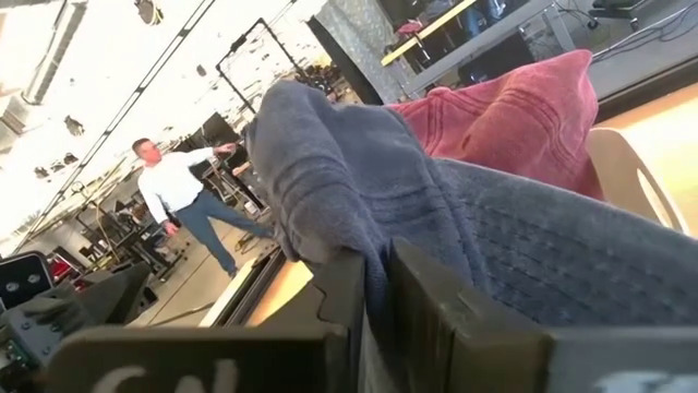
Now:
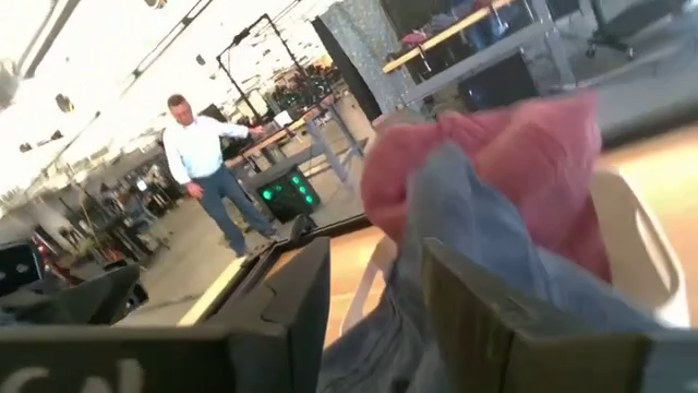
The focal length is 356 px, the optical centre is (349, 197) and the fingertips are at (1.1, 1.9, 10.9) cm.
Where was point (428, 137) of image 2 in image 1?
[417, 113]
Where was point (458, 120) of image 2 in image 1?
[447, 95]
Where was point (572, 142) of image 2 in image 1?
[562, 101]
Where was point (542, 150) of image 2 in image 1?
[533, 113]
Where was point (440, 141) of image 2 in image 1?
[429, 117]
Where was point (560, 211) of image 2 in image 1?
[557, 177]
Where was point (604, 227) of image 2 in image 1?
[607, 191]
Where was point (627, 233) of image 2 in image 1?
[630, 194]
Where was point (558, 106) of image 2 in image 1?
[546, 66]
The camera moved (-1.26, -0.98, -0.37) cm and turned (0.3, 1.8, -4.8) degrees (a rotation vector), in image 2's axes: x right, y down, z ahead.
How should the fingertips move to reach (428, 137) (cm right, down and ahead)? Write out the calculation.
In image 1: (417, 113)
Lens distortion: small
Corrected for the turn = (417, 113) rotated by (-0.3, -1.8, 4.8) degrees = (412, 121)
Parallax in x = 412 - 428 = -16 px
Pixels from centre = 412 - 349 = 63 px
Depth = (focal length * move right - pixels from centre * move ahead) / parallax = (356 * (-1.26) - 63 * (-0.37)) / (-16) = (-448.56 - (-23.31)) / (-16) = -425.25 / (-16) = 26.6 cm
Right of the camera = (x - centre x) * depth / focal length = (428 - 349) * 26.6 / 356 = 5.9 cm
Down from the camera = (y - centre y) * depth / focal length = (137 - 197) * 26.6 / 356 = -4.5 cm
Offset = (right, down, depth) - fingertips = (5.9, -4.5, 26.6) - (1.1, 1.9, 10.9) = (4.8, -6.4, 15.7) cm
Would the fingertips close on that exact spot? no
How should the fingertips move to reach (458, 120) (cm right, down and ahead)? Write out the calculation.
In image 1: (447, 95)
Lens distortion: small
Corrected for the turn = (447, 95) rotated by (-0.3, -1.8, 4.8) degrees = (443, 106)
Parallax in x = 443 - 458 = -15 px
Pixels from centre = 443 - 349 = 94 px
Depth = (focal length * move right - pixels from centre * move ahead) / parallax = (356 * (-1.26) - 94 * (-0.37)) / (-15) = (-448.56 - (-34.78)) / (-15) = -413.78 / (-15) = 27.6 cm
Right of the camera = (x - centre x) * depth / focal length = (458 - 349) * 27.6 / 356 = 8.5 cm
Down from the camera = (y - centre y) * depth / focal length = (120 - 197) * 27.6 / 356 = -6.0 cm
Offset = (right, down, depth) - fingertips = (8.5, -6.0, 27.6) - (1.1, 1.9, 10.9) = (7.4, -7.9, 16.7) cm
Would the fingertips close on that exact spot? no
